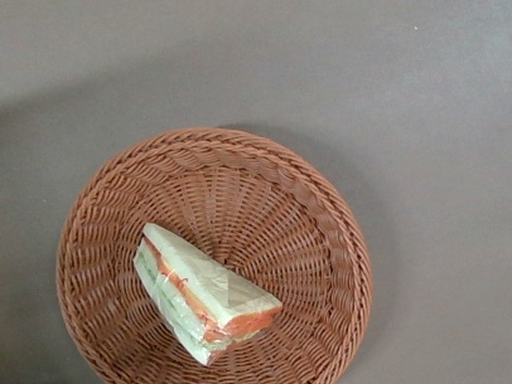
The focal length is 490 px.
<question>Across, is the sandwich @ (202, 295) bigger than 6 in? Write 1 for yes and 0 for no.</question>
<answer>0</answer>
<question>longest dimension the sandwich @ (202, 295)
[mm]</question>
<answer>130 mm.</answer>
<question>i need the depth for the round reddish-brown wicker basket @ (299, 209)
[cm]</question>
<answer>48.3 cm.</answer>
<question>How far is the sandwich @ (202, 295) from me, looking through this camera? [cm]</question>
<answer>39.7 cm.</answer>
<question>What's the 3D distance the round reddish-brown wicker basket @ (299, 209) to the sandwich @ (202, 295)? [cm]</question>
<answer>13.6 cm.</answer>
